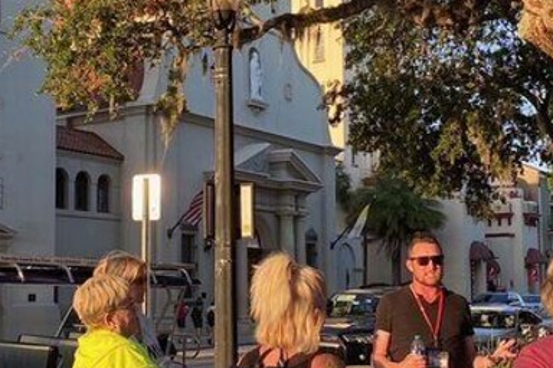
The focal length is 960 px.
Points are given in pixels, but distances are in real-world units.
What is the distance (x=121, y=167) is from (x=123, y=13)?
73.0 feet

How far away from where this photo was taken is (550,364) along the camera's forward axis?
2.70 m

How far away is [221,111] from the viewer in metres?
7.97

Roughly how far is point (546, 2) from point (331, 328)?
1011cm

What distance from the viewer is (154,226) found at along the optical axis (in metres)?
33.8

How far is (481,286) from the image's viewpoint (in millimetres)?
63488

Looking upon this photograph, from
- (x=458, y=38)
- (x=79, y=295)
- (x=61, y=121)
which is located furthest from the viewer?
(x=61, y=121)

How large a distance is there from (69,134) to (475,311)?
18409 mm

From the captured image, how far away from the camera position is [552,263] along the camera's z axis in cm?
298

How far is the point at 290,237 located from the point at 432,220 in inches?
579

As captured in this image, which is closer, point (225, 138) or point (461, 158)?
point (225, 138)

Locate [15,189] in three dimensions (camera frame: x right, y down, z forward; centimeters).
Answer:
(-779, 15, 2831)

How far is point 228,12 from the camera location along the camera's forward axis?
311 inches

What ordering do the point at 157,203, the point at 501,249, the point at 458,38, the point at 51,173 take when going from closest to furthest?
the point at 157,203 → the point at 458,38 → the point at 51,173 → the point at 501,249

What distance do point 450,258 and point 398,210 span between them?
7.87m

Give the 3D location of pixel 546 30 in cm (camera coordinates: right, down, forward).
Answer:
(230, -131, 834)

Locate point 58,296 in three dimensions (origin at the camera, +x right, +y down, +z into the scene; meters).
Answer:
(-6.83, 3.54, 29.78)

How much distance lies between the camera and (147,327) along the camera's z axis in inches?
275

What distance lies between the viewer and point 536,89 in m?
15.5

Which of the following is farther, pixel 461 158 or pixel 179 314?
pixel 461 158

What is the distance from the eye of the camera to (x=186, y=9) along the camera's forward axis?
12.8 m

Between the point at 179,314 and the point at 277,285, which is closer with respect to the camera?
the point at 277,285

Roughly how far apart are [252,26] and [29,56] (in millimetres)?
17921
